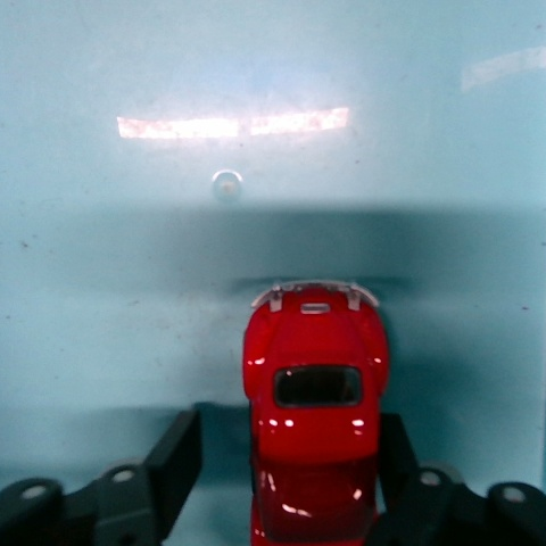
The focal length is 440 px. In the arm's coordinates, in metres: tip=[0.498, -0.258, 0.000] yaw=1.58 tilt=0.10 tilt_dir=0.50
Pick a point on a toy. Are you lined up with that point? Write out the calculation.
Toy: pixel (316, 353)
Spot straight below the gripper: (292, 435)
Error right in the image ~ 0.008 m
Error up in the image ~ 0.046 m
Image right, in the arm's axes = (cos(yaw), sin(yaw)) = (cos(1.58), sin(1.58)) = (-0.009, 1.000)
Image up, in the arm's axes = (-sin(yaw), cos(yaw)) = (-1.000, -0.009)
Move = error right * image right + error up * image up = 0.008 * (-0.009, 1.000) + 0.046 * (-1.000, -0.009) = (-0.046, 0.008) m
Goal = tip + move = (0.498, -0.258) + (-0.046, 0.008) = (0.452, -0.250) m
Length of the move = sqrt((-0.046)**2 + 0.008**2) = 0.047 m
Lined up (within 0.02 m)? 0.047 >= 0.02, so no
